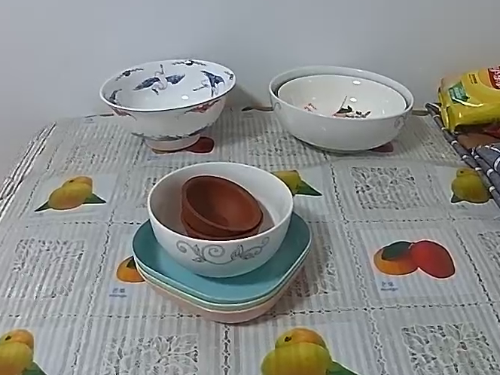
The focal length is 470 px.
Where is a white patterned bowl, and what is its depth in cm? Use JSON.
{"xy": [221, 257], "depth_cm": 35.5}
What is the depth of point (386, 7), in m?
0.616
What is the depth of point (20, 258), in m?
0.443
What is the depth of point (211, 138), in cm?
62.4
